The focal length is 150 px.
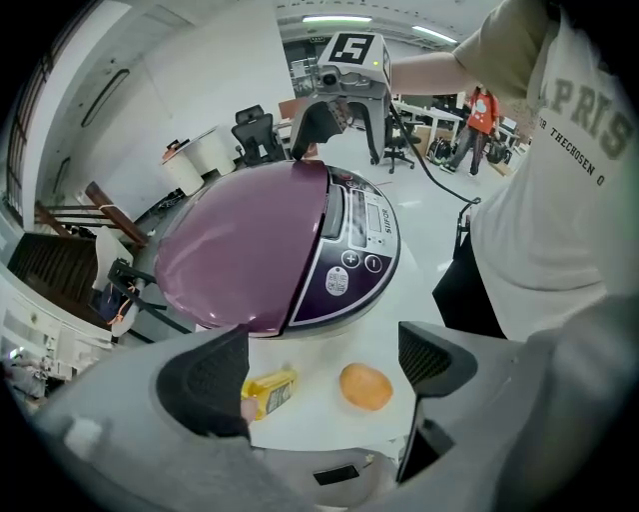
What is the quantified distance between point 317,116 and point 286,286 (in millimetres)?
244

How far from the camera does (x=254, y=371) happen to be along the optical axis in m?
0.244

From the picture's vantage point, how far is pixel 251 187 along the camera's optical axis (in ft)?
0.496

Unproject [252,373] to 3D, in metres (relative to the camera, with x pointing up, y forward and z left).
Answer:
(-0.251, 0.242, 0.144)

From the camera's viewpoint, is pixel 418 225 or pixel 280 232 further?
pixel 418 225

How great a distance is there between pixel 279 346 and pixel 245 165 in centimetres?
263.1

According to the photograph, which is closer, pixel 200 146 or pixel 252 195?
pixel 252 195

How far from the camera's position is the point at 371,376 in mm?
190

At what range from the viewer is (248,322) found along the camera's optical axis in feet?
0.361

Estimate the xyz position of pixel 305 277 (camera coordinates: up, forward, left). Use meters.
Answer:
(-0.020, 0.110, 0.013)

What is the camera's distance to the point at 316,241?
0.124 m

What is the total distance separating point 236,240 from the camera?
127 mm

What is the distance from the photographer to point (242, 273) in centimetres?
11.1

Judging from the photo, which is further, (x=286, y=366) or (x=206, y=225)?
(x=286, y=366)

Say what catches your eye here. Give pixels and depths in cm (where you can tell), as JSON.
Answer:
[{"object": "yellow packet", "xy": [272, 391]}, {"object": "rice cooker", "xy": [251, 251], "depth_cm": 11.6}]

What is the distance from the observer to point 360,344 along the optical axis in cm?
25.2

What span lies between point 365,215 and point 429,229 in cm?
150.2

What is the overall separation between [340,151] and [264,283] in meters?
2.876
